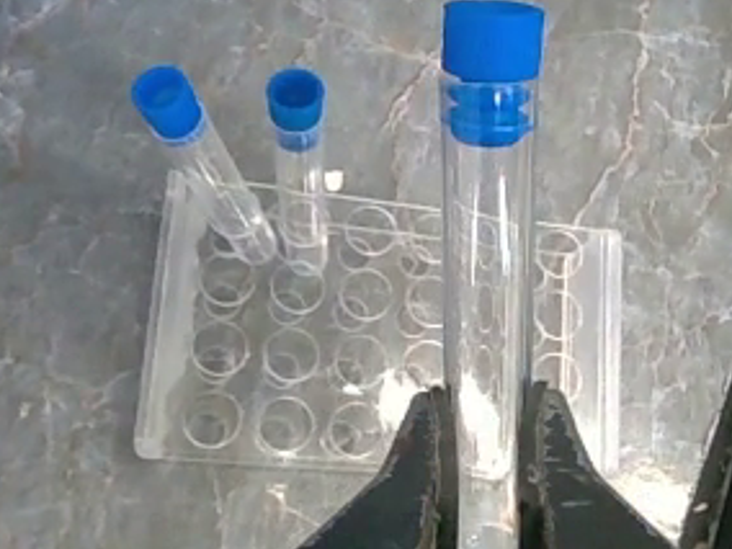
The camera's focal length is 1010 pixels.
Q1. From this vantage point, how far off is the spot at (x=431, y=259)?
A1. 12.8 inches

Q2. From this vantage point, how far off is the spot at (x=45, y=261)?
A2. 12.0 inches

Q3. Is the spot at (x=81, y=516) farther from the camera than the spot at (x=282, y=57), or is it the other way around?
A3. the spot at (x=282, y=57)

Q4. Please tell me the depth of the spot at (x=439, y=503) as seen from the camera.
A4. 4.1 inches

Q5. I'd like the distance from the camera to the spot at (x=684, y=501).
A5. 12.6 inches

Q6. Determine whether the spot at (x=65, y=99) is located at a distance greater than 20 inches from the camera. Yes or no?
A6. no

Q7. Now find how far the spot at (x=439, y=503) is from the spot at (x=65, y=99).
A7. 9.8 inches

